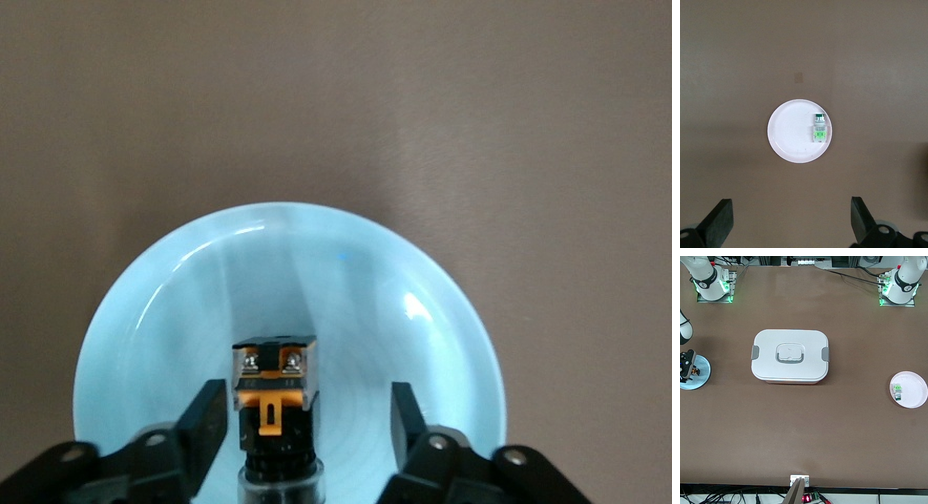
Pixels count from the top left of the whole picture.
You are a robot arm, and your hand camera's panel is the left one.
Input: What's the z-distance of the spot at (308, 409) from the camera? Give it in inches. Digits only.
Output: 6.1
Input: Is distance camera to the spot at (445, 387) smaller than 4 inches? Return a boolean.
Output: False
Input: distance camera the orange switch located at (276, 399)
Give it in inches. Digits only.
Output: 5.9
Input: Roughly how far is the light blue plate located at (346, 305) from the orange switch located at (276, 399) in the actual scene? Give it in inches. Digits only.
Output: 2.0
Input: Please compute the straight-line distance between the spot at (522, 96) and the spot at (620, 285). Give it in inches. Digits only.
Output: 3.7
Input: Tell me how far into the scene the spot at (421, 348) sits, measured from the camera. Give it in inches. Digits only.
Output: 7.0
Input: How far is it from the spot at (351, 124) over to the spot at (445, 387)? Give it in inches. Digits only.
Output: 4.8
